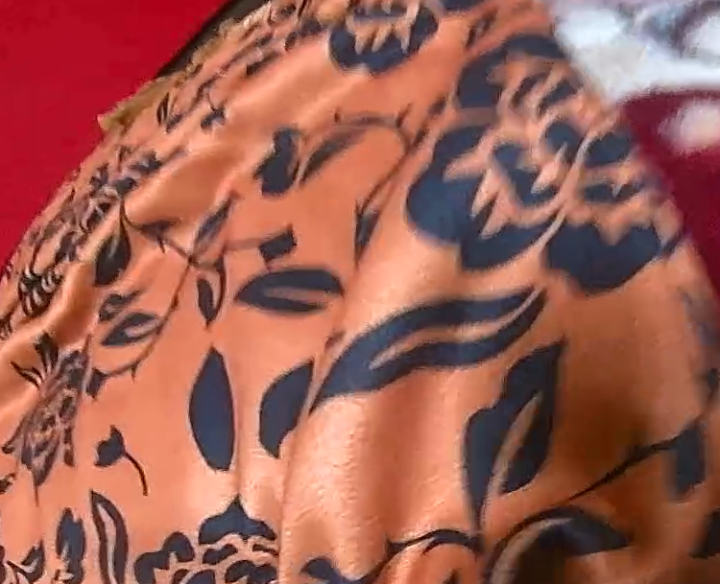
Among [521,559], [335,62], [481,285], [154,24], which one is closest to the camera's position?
[521,559]

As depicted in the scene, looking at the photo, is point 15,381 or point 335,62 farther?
point 15,381

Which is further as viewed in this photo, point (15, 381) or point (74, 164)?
point (74, 164)

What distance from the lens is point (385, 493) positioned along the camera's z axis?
0.102 metres

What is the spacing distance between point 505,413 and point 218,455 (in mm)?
87

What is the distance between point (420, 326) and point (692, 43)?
0.138m

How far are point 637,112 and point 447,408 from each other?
0.360 ft

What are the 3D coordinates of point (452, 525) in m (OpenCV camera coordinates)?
(0.016, 0.041, 0.097)

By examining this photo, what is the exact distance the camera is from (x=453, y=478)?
10.0 cm

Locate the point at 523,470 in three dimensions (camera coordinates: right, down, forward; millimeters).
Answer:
(29, 31, 98)

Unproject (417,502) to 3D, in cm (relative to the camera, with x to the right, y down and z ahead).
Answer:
(1.0, 3.8, 10.1)

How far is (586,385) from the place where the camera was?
10.2 centimetres

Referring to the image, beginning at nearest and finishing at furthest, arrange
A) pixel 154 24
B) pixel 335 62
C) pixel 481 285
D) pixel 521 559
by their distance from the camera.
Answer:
pixel 521 559
pixel 481 285
pixel 335 62
pixel 154 24

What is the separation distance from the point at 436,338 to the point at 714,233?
0.242 feet

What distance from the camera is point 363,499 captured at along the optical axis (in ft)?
0.335

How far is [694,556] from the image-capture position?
8.8 centimetres

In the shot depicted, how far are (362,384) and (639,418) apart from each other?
0.052 metres

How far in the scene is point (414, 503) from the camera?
0.331 ft

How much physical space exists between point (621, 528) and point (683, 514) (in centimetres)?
1.2

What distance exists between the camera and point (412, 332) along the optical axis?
112 mm

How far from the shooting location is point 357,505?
102 mm

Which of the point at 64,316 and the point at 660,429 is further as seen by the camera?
the point at 64,316

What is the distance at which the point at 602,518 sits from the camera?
0.304ft
